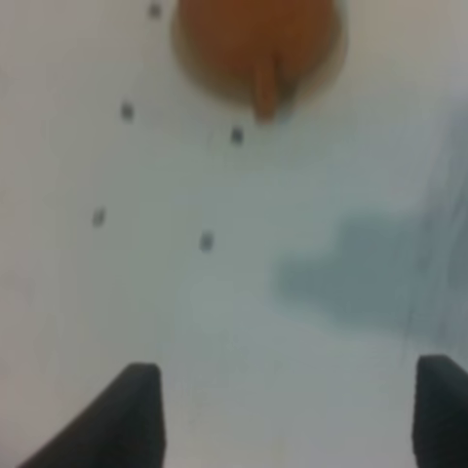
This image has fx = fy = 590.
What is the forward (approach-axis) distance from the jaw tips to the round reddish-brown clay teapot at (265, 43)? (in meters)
0.242 m.

